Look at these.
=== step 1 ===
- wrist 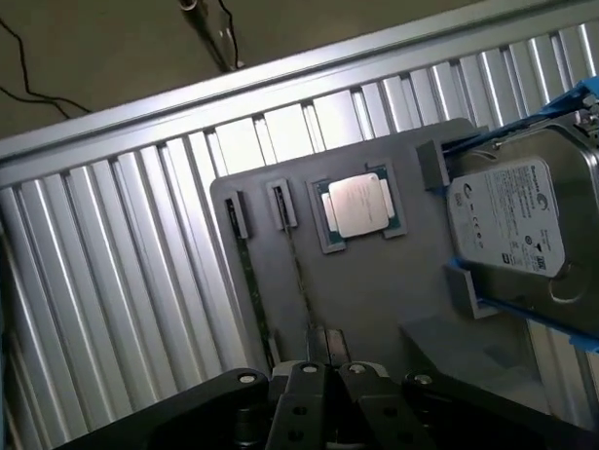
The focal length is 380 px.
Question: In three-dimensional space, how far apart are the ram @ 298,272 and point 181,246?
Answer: 94mm

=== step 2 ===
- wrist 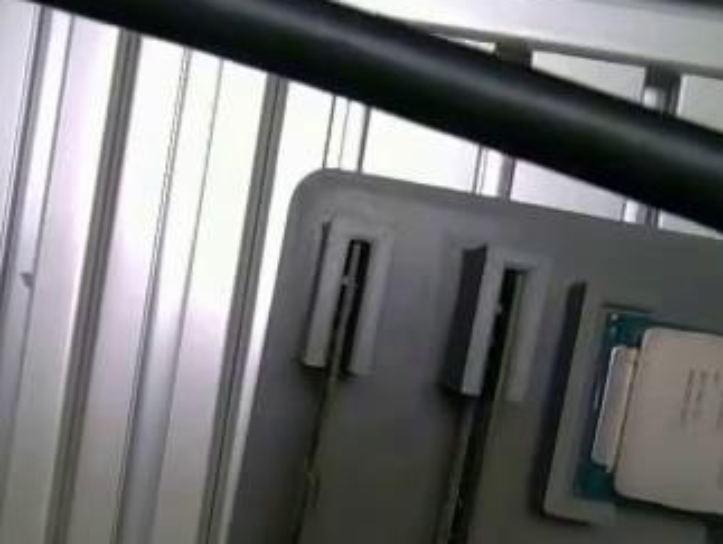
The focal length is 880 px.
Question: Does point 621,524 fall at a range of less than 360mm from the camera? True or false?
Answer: True

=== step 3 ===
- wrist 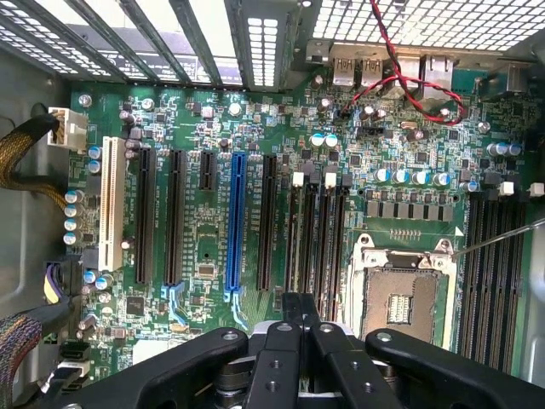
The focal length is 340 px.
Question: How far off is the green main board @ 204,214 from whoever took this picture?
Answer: 227mm

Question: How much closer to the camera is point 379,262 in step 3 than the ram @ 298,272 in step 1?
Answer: 70mm

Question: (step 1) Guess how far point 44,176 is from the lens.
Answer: 299mm

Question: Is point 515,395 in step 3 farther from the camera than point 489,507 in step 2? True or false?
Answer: False

